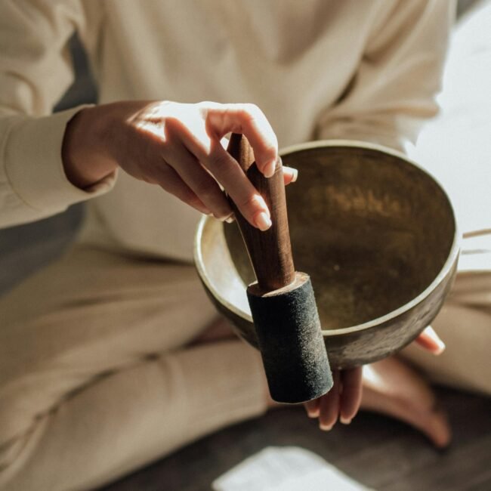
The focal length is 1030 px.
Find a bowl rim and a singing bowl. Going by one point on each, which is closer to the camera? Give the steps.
Bowl rim: at (373, 321), depth ≈ 70.7 cm
Singing bowl: at (350, 249), depth ≈ 89.1 cm
Comparison: 70.7 < 89.1
Closer: bowl rim
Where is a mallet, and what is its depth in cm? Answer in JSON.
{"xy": [282, 294], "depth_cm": 69.0}
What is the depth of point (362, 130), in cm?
101.7
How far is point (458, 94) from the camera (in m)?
1.066
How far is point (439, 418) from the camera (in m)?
1.070
